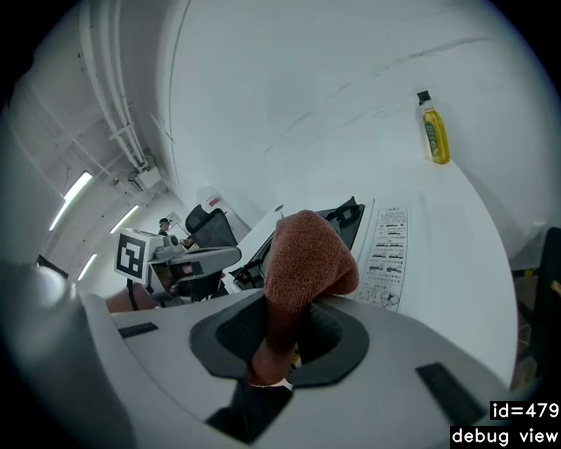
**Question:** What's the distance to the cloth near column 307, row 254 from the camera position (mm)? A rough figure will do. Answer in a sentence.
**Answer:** Looking through the camera, the cloth near column 307, row 254 is about 89 mm away.

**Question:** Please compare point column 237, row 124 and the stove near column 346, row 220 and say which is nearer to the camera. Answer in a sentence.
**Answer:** Of point column 237, row 124 and the stove near column 346, row 220, nearest the camera position is the stove near column 346, row 220.

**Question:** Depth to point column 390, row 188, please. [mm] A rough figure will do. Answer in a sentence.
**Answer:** The camera sees point column 390, row 188 at a depth of 312 mm.

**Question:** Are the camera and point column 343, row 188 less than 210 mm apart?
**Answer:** no

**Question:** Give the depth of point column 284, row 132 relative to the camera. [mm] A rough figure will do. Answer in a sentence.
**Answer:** Point column 284, row 132 has a depth from the camera of 542 mm.

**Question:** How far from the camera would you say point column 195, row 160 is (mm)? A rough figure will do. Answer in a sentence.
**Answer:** From the lens, point column 195, row 160 is about 1306 mm away.

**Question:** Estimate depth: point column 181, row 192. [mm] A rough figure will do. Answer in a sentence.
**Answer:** Point column 181, row 192 has a depth from the camera of 3144 mm.

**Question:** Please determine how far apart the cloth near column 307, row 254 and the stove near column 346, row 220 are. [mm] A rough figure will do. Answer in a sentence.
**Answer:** The estimated distance from the stove near column 346, row 220 to the cloth near column 307, row 254 is 144 mm.

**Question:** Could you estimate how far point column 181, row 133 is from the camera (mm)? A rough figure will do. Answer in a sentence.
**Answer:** The distance from the camera to point column 181, row 133 is 1055 mm.

